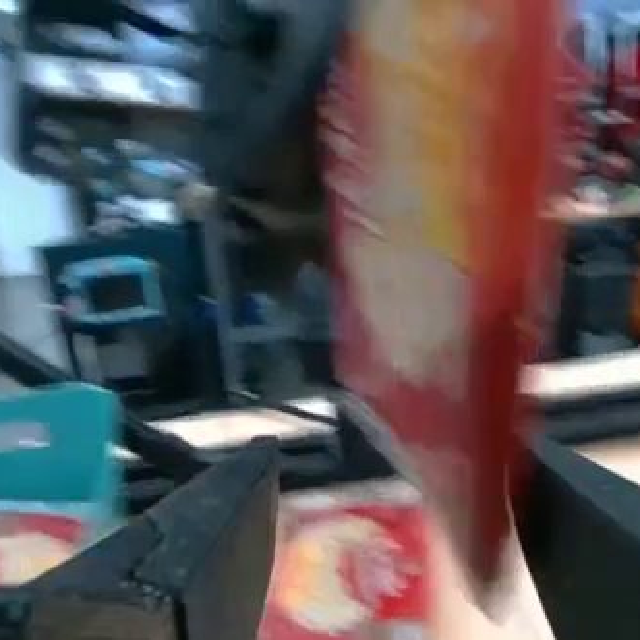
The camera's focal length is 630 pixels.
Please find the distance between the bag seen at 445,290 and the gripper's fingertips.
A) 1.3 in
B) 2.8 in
A
